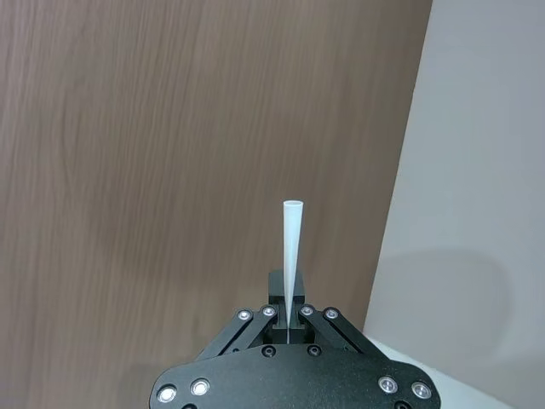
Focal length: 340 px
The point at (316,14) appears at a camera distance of 17.8 in.
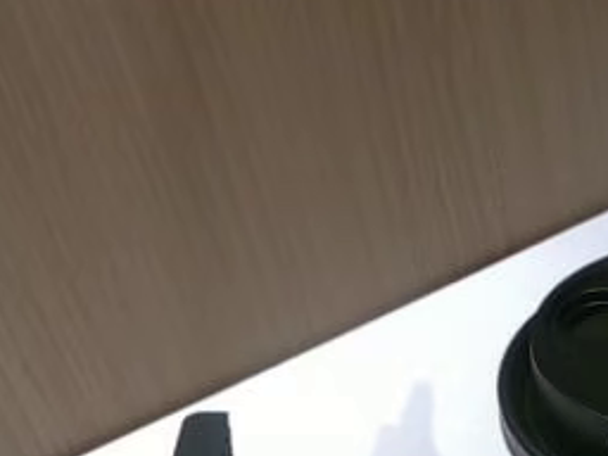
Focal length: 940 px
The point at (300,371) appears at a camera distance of 15.9 in.
